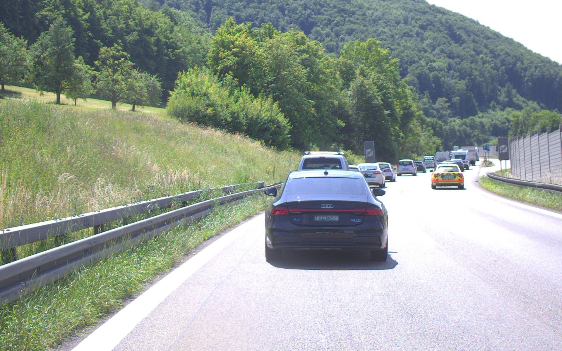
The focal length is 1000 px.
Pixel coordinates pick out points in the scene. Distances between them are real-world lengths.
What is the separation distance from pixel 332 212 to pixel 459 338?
17.8 feet

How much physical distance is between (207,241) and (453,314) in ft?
28.2

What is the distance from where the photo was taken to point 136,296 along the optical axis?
11129 millimetres

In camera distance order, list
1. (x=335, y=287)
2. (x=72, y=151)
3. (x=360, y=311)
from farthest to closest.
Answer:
1. (x=72, y=151)
2. (x=335, y=287)
3. (x=360, y=311)

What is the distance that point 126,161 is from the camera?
99.8ft

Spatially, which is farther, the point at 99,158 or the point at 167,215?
the point at 99,158

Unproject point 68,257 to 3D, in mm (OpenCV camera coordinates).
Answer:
(-2021, 817, 9608)

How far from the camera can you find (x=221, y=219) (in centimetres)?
2096

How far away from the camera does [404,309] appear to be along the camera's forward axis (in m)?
10.6

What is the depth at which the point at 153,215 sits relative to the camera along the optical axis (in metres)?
16.4

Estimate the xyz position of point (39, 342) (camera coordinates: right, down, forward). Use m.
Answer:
(-1.83, 1.29, 7.65)

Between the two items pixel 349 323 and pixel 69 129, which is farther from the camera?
pixel 69 129

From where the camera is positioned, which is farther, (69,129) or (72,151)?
(69,129)

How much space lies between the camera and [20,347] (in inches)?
266

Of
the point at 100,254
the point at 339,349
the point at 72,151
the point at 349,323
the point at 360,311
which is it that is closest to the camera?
the point at 339,349

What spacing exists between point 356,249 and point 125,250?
4401 mm

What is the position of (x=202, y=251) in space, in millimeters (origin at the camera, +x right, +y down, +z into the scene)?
(-1329, 1353, 17274)

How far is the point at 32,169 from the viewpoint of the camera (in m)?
24.3

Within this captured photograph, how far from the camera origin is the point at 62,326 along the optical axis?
8287 millimetres

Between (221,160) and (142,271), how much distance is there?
42.4 m

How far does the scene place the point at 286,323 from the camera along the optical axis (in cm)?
962

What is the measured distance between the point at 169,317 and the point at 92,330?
1.22 m

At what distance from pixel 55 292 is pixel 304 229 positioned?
17.8ft
